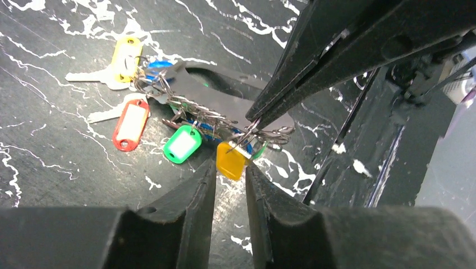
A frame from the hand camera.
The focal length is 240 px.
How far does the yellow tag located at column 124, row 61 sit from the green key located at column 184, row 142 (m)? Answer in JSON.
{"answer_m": 0.101}
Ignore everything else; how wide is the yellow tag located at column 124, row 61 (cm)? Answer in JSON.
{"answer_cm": 2.4}
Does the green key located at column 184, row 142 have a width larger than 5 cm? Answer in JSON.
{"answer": false}
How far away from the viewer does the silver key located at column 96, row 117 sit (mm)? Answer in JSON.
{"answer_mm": 211}
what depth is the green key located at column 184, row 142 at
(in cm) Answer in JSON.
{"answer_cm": 20.4}
